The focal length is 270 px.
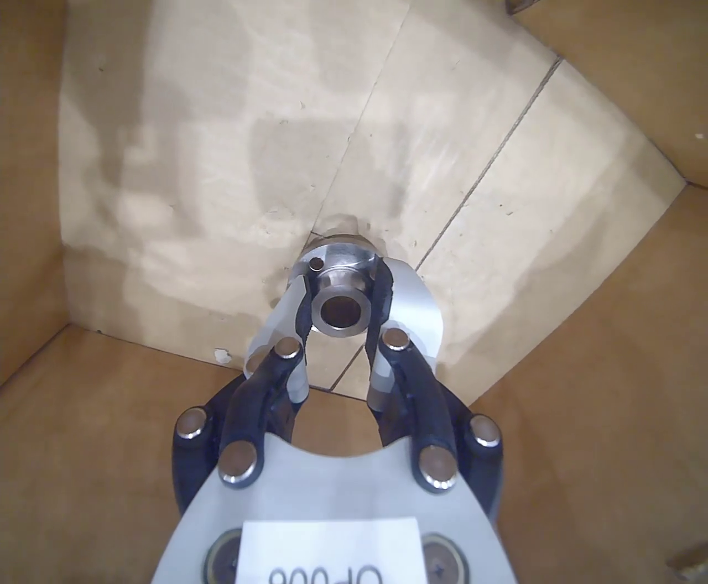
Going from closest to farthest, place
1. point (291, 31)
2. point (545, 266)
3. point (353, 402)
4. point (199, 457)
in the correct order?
1. point (199, 457)
2. point (291, 31)
3. point (545, 266)
4. point (353, 402)

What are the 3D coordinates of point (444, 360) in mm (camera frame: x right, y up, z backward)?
(69, -52, -181)

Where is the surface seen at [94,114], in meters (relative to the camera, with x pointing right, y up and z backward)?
(-0.099, 0.068, -0.098)

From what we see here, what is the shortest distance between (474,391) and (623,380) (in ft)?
0.306

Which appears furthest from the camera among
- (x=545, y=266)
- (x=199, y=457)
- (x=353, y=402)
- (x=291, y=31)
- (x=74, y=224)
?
(x=353, y=402)

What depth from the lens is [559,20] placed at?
0.076 m

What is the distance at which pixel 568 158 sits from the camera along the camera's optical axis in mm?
114

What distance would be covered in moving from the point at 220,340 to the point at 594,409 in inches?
8.66

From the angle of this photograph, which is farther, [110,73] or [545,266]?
[545,266]

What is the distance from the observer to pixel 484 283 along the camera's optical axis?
0.150 metres

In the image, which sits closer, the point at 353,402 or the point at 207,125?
the point at 207,125

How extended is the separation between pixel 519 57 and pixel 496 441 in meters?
0.135

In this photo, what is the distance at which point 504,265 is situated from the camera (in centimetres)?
14.4

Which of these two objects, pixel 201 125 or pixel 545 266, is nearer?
pixel 201 125

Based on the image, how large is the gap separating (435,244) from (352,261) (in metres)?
0.047

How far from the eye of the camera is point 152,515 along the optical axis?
0.340ft

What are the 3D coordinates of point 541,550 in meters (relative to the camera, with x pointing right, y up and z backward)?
(0.111, -0.149, -0.132)

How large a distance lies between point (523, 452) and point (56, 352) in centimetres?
28.1

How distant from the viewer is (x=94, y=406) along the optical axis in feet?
0.407

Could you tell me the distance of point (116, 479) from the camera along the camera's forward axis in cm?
10.7

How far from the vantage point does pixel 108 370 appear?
5.52 inches

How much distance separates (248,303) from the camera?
14.9 centimetres

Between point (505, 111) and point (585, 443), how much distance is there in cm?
17.5
